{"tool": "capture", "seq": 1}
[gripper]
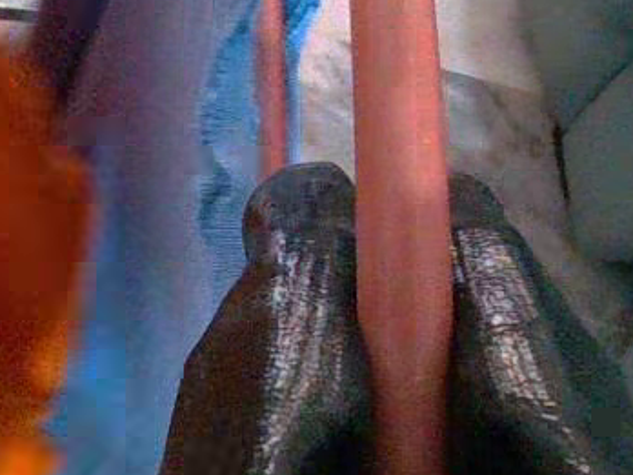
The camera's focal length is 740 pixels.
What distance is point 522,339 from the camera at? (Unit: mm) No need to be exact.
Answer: approx. 63 millimetres
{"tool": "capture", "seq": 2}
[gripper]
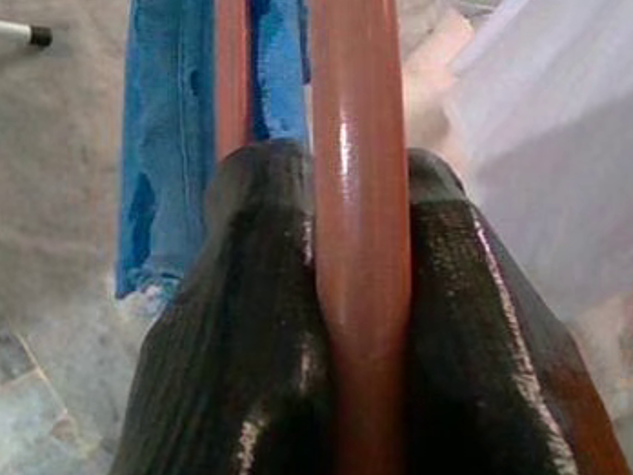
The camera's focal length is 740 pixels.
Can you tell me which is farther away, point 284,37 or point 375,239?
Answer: point 284,37
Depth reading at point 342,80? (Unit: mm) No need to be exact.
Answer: approx. 66 millimetres
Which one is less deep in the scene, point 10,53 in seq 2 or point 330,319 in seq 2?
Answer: point 330,319 in seq 2
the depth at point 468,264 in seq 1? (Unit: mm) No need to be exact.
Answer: approx. 70 millimetres
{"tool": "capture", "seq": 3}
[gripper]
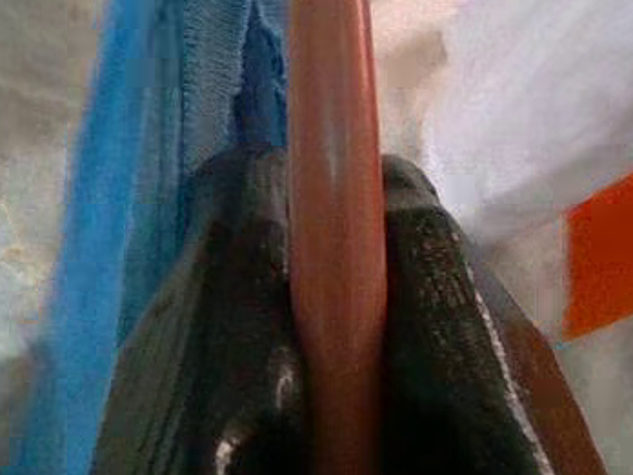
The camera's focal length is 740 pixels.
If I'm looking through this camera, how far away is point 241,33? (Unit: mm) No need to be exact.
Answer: approx. 103 millimetres
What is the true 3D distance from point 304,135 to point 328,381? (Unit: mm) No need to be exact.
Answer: approx. 21 millimetres
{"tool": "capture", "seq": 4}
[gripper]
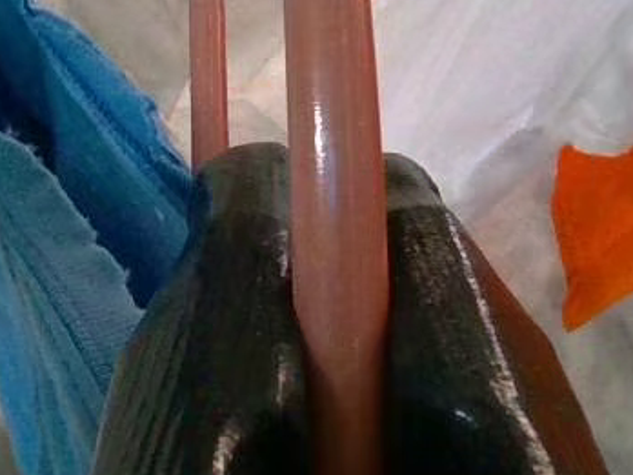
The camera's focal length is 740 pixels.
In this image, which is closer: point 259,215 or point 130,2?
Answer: point 259,215
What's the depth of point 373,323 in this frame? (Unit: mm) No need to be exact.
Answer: approx. 64 millimetres
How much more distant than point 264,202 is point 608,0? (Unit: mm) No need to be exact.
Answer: approx. 544 millimetres
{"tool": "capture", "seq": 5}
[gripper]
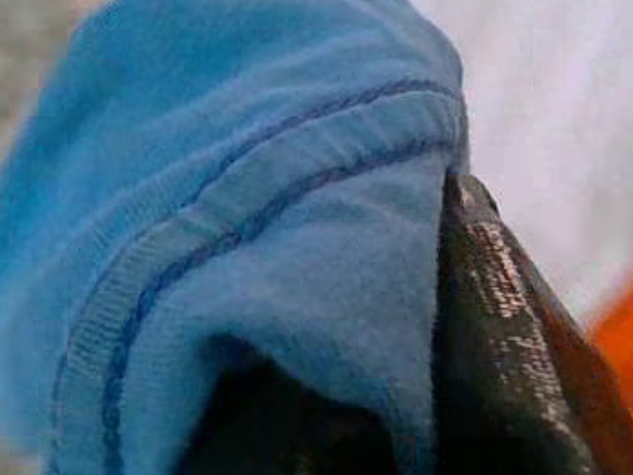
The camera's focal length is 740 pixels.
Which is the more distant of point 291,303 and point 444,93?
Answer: point 444,93
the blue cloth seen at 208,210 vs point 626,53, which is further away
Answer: point 626,53
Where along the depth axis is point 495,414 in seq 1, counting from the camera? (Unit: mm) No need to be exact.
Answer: approx. 60 millimetres
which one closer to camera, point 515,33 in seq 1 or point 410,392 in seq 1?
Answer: point 410,392 in seq 1
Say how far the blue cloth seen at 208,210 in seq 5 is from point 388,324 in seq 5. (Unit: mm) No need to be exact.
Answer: approx. 20 millimetres
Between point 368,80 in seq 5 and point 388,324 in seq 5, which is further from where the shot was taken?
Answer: point 368,80 in seq 5
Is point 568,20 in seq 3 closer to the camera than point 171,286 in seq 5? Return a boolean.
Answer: false
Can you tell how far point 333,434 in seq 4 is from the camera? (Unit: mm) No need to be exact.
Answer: approx. 62 millimetres
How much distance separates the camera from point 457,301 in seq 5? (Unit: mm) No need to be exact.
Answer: approx. 64 millimetres
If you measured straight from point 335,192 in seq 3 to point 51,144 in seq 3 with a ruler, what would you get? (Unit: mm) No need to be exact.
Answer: approx. 875 millimetres
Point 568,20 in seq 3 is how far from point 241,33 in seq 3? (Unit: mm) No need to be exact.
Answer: approx. 757 millimetres
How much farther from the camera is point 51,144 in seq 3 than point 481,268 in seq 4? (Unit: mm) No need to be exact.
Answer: 805 millimetres
